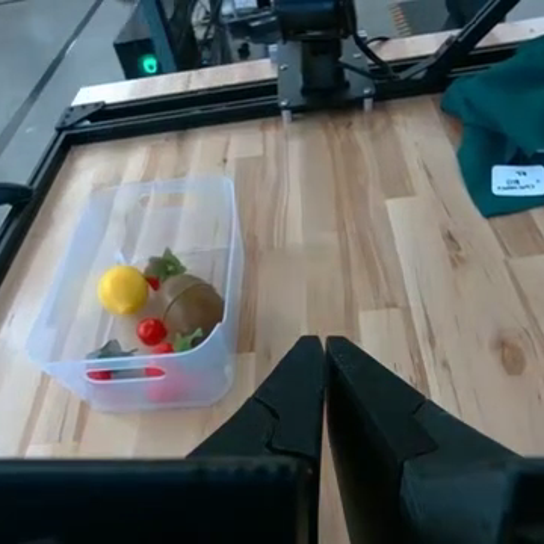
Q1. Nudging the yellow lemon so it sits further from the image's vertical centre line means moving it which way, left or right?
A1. left

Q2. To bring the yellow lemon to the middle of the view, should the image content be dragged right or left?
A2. right

